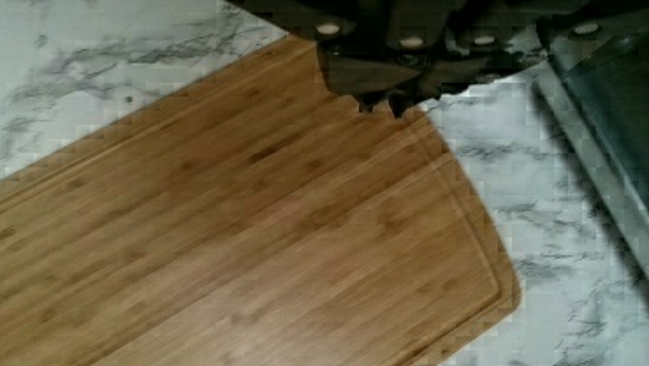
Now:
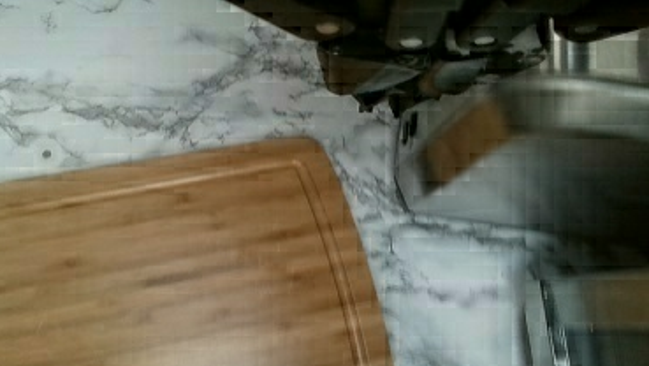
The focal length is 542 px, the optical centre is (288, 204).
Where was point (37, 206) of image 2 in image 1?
[143, 133]
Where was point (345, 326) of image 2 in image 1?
[412, 142]
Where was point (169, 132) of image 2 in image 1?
[218, 52]
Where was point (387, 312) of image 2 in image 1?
[437, 128]
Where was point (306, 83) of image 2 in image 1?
out of view
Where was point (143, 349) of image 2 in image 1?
[268, 208]
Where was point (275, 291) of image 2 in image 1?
[349, 134]
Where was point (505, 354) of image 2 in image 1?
[535, 128]
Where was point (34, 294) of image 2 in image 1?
[168, 196]
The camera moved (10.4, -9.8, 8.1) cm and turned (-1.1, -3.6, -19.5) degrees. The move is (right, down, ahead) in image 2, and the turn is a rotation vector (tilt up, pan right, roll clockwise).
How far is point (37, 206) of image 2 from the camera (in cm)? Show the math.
In image 1: (143, 133)
Lens distortion: small
With the camera's turn undone = (143, 133) rotated by (1.1, 3.6, 19.5) degrees = (211, 85)
Shift in x = 211 − 37 = 174 px
Pixels from centre = 211 − 288 = -77 px
Depth = (focal length × move right − pixels from centre × move ahead) ÷ shift = (542 × 10.4 − (-77) × 8.1) ÷ 174 = (5636.8 − (-623.7)) ÷ 174 = 6260.5 ÷ 174 = 36.0 cm
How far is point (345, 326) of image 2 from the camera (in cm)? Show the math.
In image 1: (412, 142)
Lens distortion: small
With the camera's turn undone = (412, 142) rotated by (1.1, 3.6, 19.5) degrees = (464, 182)
Shift in y = 182 − 326 = -144 px
Pixels from centre = 182 − 204 = -22 px
Depth = (focal length × move down − pixels from centre × move ahead) ÷ shift = (542 × (-9.8) − (-22) × 8.1) ÷ (-144) = (-5311.6 − (-178.2)) ÷ (-144) = -5133.4 ÷ (-144) = 35.6 cm
